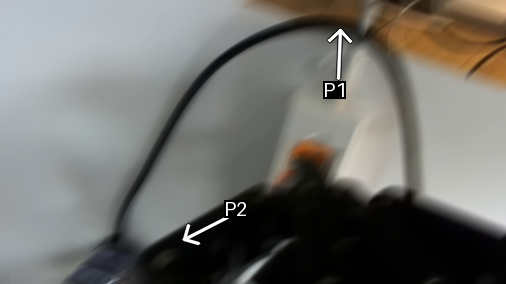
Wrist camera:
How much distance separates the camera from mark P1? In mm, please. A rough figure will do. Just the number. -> 193
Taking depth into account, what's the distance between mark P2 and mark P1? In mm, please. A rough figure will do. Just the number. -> 162
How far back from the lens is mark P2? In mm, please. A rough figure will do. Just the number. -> 93
